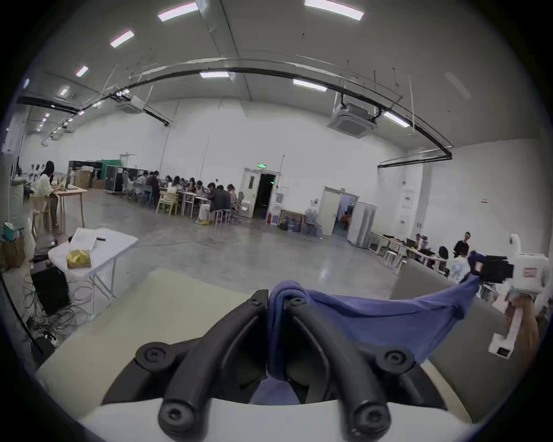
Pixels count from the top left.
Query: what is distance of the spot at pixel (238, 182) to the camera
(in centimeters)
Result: Approximately 689.3cm.
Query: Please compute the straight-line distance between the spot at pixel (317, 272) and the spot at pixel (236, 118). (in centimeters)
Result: Approximately 707.0cm.
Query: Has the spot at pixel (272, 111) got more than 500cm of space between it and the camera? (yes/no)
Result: Yes.
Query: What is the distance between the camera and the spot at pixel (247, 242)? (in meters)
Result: Its depth is about 3.992m.
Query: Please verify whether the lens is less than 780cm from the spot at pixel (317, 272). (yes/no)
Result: Yes.
